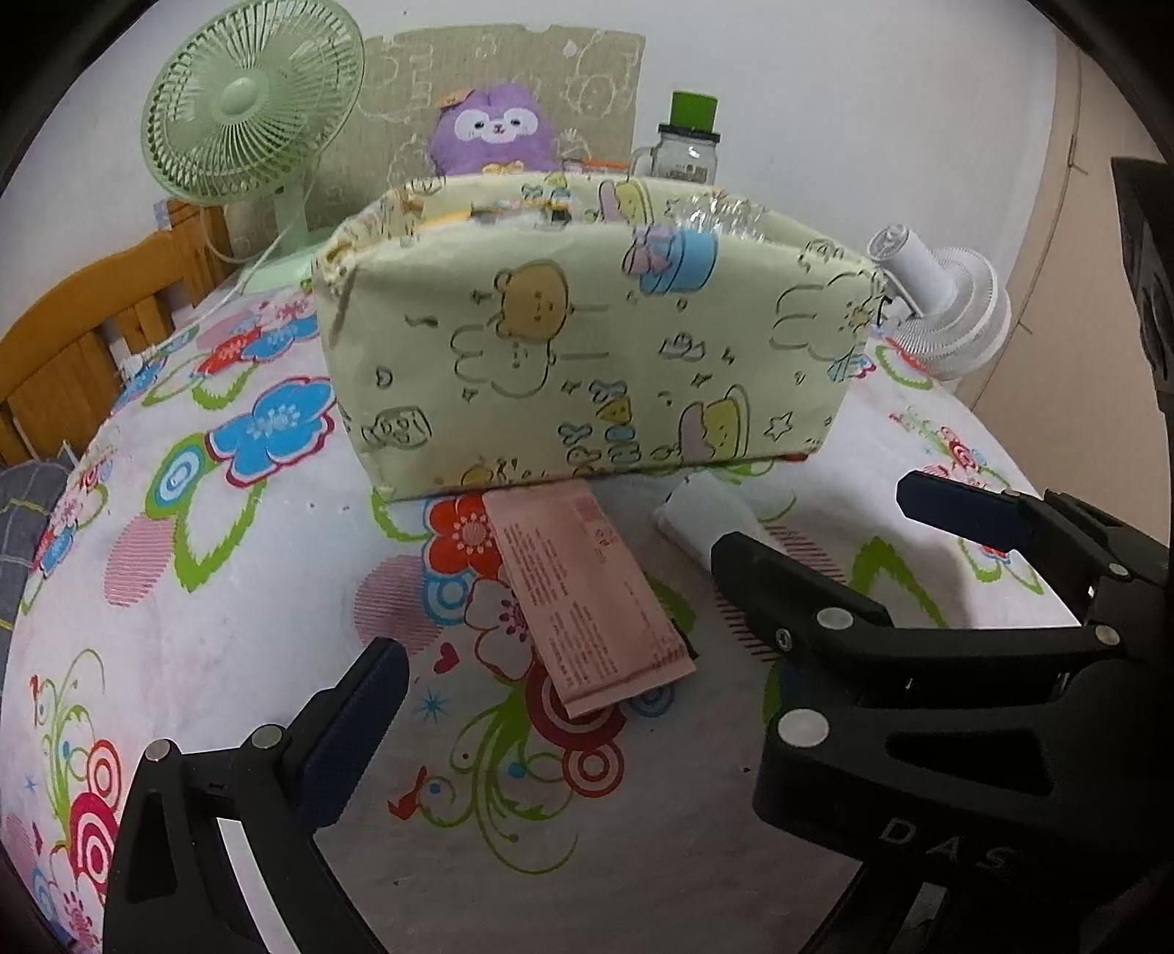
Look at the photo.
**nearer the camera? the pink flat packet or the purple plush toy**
The pink flat packet

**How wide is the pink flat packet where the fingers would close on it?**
0.040 metres

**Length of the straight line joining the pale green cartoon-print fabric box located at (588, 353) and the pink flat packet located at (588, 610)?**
0.076 metres

